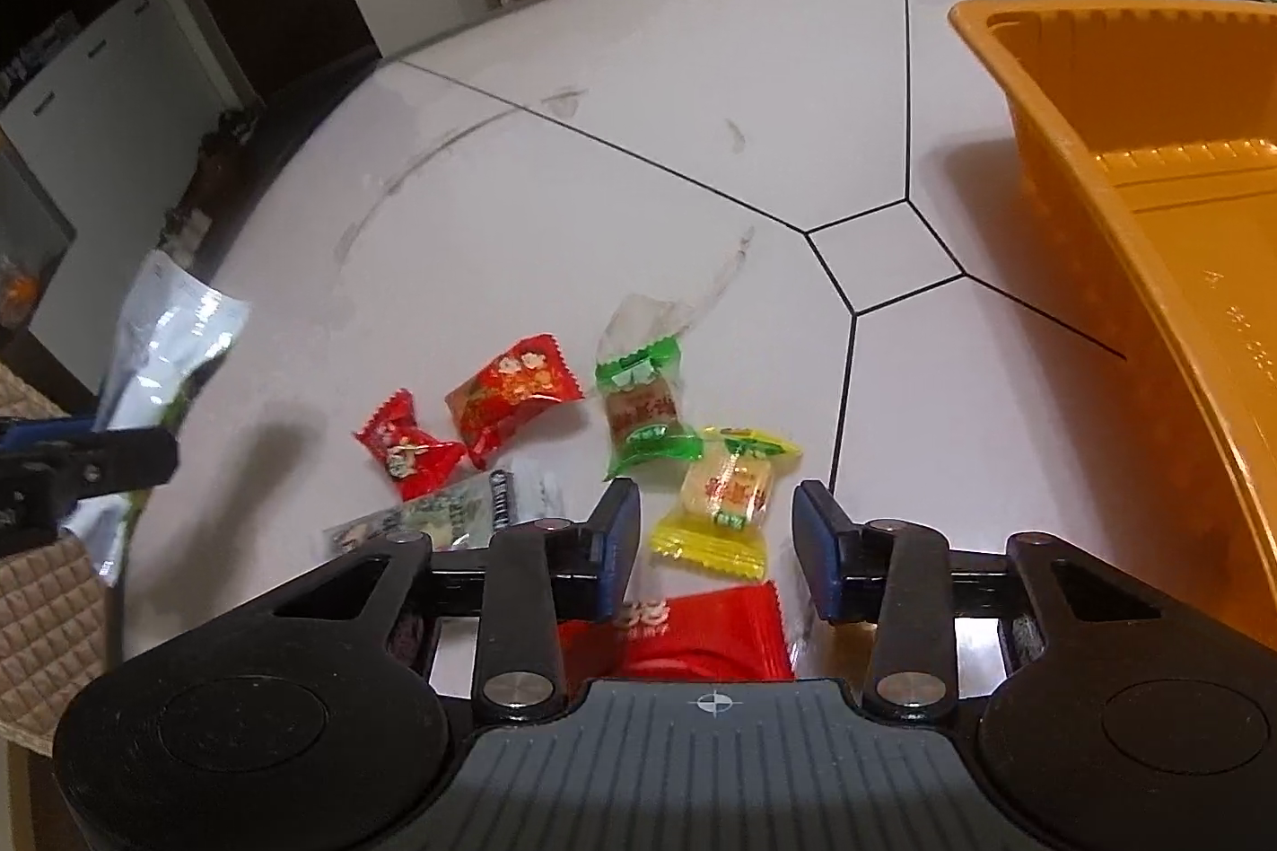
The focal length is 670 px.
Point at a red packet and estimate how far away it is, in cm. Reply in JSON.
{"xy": [523, 380], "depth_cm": 20.9}
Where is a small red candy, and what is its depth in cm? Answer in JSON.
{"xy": [413, 457], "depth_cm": 20.2}
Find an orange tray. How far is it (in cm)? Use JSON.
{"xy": [1231, 181], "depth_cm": 22.9}
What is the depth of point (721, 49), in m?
0.36
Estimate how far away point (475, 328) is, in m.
0.26
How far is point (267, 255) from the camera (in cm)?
32.8
